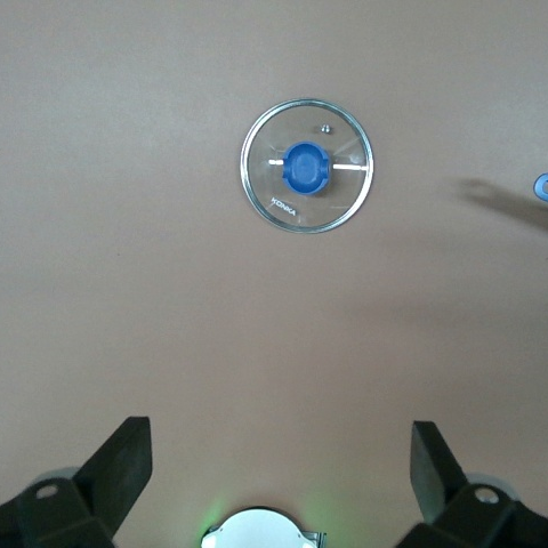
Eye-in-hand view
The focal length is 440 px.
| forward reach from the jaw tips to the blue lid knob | 37.7 cm. |
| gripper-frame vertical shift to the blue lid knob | Up 16.5 cm. |
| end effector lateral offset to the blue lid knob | Right 0.7 cm. |
